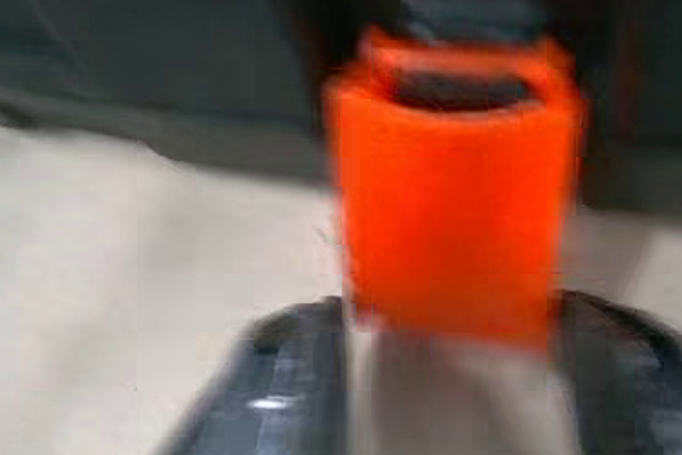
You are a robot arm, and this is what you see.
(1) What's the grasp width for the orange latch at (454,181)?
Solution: about 2.8 centimeters
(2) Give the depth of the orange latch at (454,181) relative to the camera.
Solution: about 7.9 centimeters
